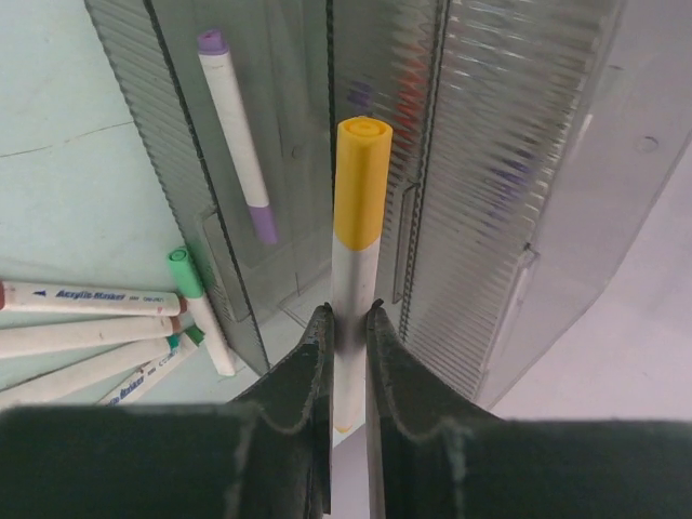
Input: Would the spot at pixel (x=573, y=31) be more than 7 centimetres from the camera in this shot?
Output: Yep
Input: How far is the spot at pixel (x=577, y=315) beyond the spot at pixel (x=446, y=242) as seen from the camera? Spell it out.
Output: Fourteen centimetres
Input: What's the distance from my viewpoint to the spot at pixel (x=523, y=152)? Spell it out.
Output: Fourteen centimetres
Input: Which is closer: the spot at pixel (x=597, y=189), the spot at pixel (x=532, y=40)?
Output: The spot at pixel (x=532, y=40)
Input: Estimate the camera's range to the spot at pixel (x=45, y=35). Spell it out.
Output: Sixteen centimetres
